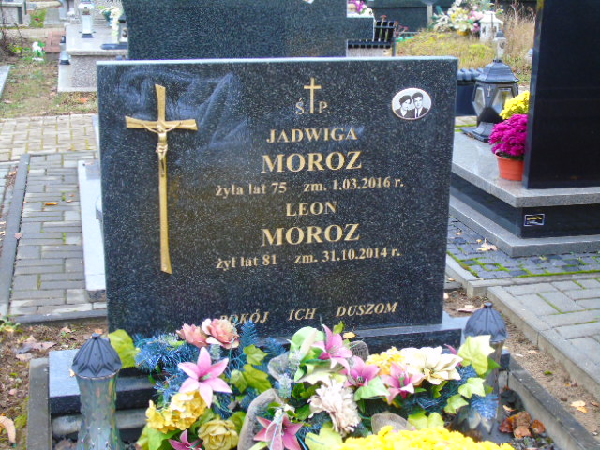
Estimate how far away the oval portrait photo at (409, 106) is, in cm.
267.6
